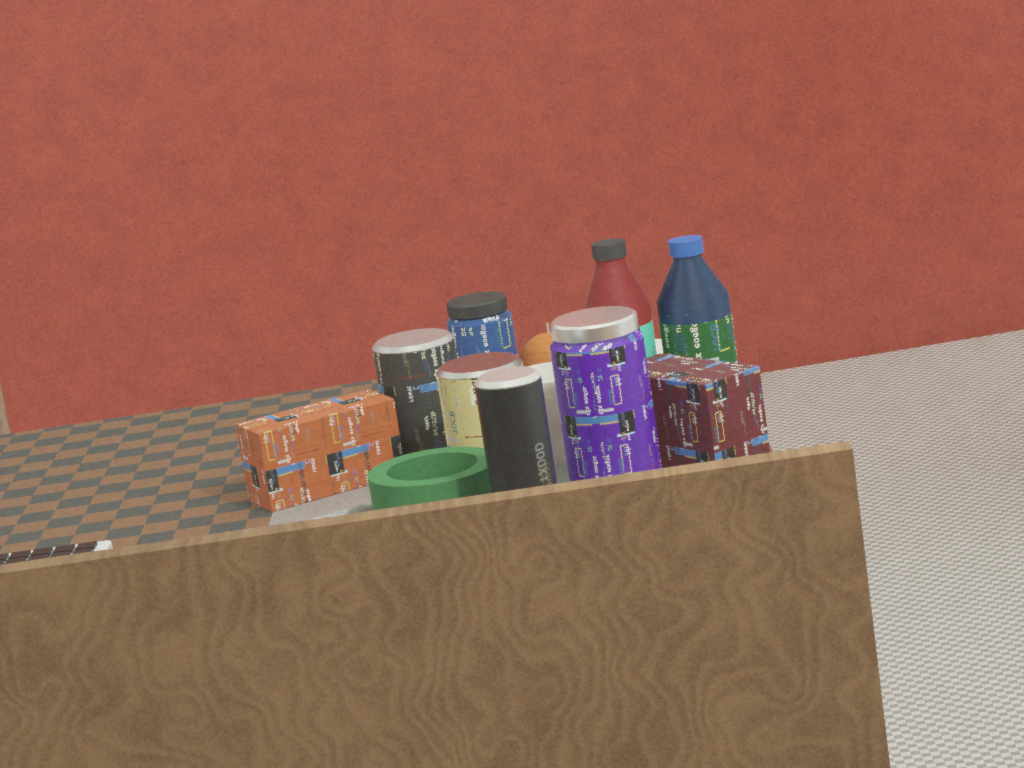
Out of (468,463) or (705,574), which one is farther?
(468,463)

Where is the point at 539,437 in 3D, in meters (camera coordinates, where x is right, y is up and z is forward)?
(0.021, -0.042, 1.988)

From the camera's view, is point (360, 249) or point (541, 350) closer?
point (541, 350)

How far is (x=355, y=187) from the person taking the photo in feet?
18.439

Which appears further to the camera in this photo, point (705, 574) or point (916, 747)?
point (916, 747)

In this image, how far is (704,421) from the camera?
210.1 centimetres

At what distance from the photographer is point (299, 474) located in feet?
7.246

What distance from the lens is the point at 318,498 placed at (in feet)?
7.285

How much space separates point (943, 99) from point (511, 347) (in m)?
3.477

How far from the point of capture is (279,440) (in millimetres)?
2195

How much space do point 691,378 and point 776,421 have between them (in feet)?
10.834

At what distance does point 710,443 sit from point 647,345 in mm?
145

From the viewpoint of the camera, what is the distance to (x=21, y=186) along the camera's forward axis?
554.9 cm

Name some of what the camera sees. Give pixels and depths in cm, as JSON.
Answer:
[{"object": "jar", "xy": [603, 393], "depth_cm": 205.4}, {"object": "box", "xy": [317, 449], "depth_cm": 221.3}]

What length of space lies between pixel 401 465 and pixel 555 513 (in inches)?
18.40

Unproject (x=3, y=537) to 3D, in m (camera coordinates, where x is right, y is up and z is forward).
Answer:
(-0.449, -0.136, 2.252)

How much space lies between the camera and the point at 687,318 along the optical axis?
7.244ft

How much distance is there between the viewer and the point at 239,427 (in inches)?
87.62
